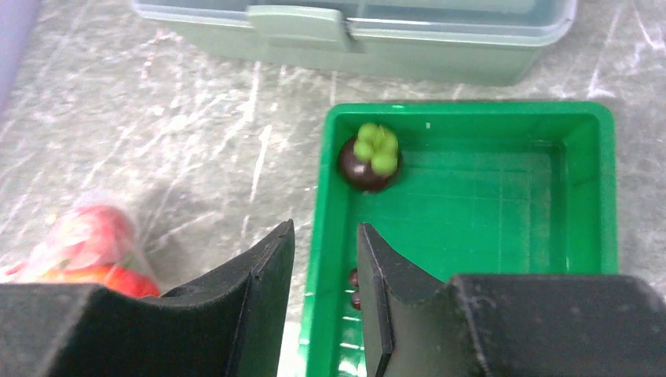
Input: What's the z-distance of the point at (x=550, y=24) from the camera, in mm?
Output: 246 millimeters.
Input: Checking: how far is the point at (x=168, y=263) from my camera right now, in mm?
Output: 431 millimeters.
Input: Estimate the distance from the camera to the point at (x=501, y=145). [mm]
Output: 348 millimeters.
